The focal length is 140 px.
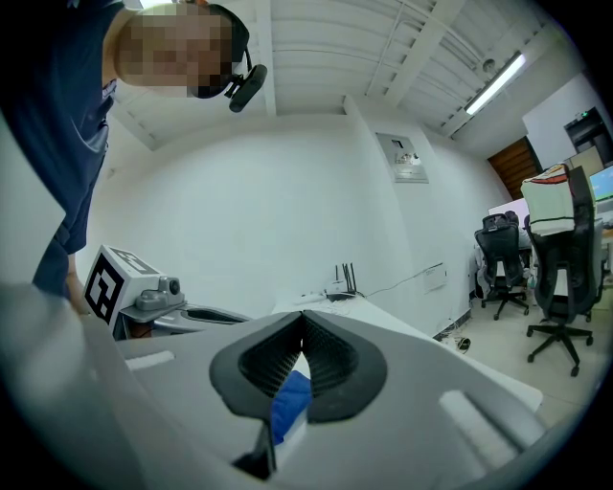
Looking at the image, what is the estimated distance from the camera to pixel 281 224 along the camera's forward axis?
1.170 metres

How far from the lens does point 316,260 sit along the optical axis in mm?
1152

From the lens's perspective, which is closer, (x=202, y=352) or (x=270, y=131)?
(x=202, y=352)

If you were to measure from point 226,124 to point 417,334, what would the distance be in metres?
2.278

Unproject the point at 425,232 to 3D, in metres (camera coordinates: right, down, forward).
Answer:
(1.060, -0.077, 1.044)

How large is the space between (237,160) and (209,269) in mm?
1045

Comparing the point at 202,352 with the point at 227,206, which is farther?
the point at 227,206

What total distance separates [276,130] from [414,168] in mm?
1454

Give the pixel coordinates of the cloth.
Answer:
(291, 400)

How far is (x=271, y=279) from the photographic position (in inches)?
43.64

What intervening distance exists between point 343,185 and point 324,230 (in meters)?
0.471

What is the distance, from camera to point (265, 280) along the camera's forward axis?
43.48 inches

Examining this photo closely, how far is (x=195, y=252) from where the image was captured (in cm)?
108.9

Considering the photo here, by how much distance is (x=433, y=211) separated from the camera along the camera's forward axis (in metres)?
1.080

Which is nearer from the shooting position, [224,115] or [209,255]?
[209,255]

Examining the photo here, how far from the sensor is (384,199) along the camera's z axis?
1.181 m

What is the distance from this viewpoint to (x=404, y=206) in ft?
3.469

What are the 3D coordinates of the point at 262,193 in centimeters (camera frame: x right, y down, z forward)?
(-36.0, -41.0, 119.4)
